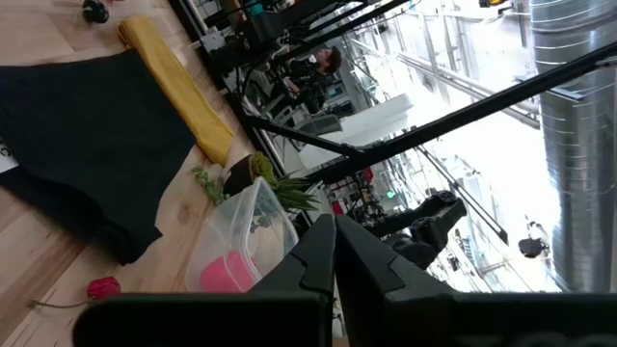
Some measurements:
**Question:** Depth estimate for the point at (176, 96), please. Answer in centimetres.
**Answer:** 46.0 centimetres.

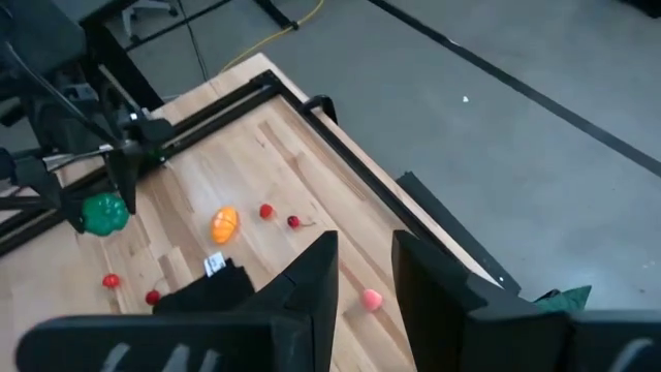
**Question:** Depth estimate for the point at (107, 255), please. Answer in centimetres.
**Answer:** 65.3 centimetres.

